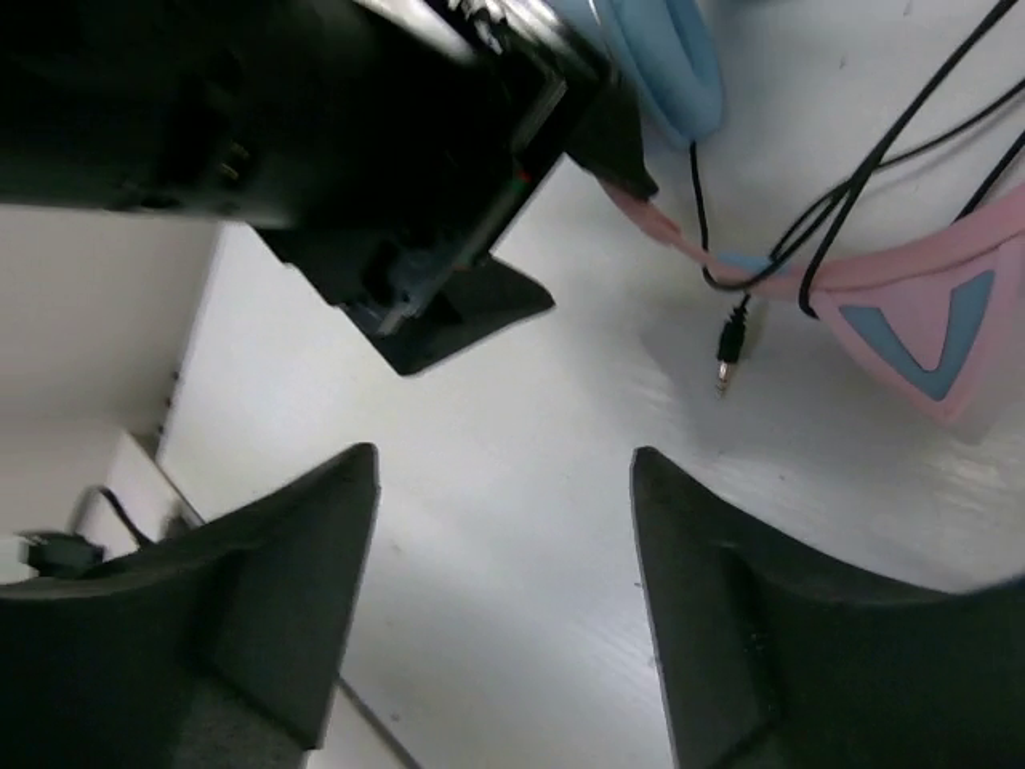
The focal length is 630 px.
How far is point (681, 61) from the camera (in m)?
0.219
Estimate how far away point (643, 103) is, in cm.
22.4
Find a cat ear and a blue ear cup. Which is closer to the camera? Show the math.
Cat ear: at (926, 335), depth ≈ 16.8 cm
Blue ear cup: at (660, 44), depth ≈ 21.1 cm
Depths: 16.8 < 21.1
Answer: cat ear
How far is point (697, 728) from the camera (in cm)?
9.3
